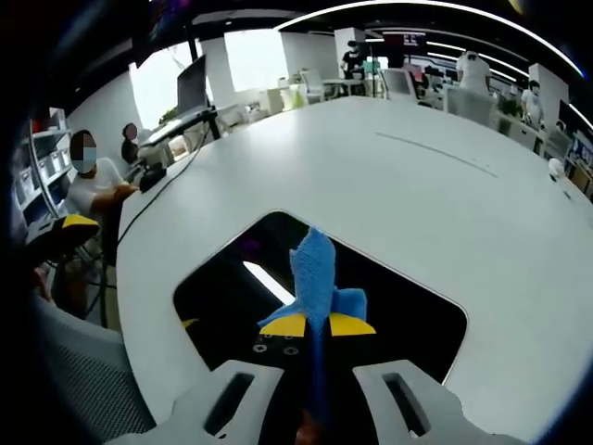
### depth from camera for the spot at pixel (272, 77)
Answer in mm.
3814 millimeters.

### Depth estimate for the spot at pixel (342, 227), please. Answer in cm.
19.9 centimeters.

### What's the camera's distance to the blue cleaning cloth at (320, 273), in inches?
4.4 inches.

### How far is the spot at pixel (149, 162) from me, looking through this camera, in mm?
1574 millimeters.

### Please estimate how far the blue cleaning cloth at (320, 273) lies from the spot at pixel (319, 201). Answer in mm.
136 millimeters.

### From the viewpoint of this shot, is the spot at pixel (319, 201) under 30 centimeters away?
Yes.

